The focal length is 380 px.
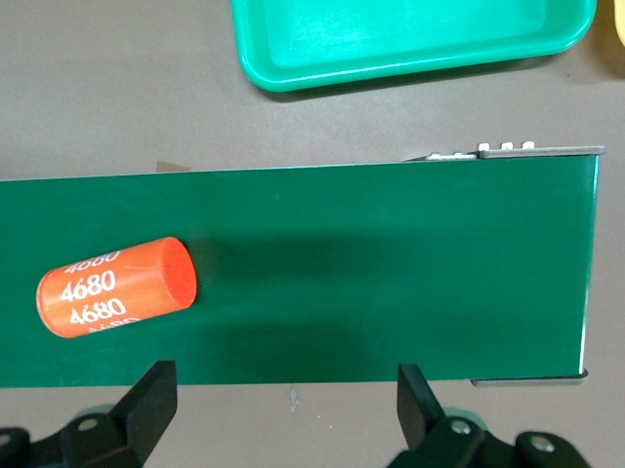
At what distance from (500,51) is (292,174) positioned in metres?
0.17

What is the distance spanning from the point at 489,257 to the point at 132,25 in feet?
1.04

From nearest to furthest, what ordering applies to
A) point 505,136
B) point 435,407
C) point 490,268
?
point 435,407 < point 490,268 < point 505,136

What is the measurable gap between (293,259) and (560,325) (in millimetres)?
183

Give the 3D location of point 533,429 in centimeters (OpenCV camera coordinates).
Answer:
(19.7, 17.5, 33.7)

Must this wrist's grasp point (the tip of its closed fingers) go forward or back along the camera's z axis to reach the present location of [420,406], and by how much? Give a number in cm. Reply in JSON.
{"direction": "back", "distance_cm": 4.8}

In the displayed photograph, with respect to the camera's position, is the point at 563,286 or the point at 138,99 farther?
the point at 138,99

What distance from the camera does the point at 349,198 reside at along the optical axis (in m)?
0.24

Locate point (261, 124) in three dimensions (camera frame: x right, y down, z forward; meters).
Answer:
(-0.043, -0.089, 0.303)

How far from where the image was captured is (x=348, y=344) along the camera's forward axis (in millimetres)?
254

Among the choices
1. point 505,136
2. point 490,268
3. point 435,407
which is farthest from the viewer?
point 505,136

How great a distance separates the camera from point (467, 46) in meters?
0.28

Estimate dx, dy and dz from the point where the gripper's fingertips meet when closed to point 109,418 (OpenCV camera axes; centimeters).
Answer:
(-5.0, -0.5, -5.3)

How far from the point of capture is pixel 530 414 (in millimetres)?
334

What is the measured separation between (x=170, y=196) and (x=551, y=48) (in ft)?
0.93

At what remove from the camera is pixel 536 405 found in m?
0.33

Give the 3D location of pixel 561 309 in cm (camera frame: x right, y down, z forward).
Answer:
(16.3, 4.9, 24.9)

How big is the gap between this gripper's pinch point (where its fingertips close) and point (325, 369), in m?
0.10

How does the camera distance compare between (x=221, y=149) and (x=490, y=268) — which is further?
(x=221, y=149)

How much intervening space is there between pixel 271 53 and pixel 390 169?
140 mm

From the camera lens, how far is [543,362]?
0.834ft

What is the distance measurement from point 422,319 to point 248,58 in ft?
0.73

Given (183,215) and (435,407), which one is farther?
(183,215)

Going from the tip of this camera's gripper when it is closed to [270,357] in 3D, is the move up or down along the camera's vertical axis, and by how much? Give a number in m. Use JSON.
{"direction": "down", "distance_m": 0.024}

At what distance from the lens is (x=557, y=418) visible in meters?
0.33

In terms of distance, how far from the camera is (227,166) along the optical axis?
310mm

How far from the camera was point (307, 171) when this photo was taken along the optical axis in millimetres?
238
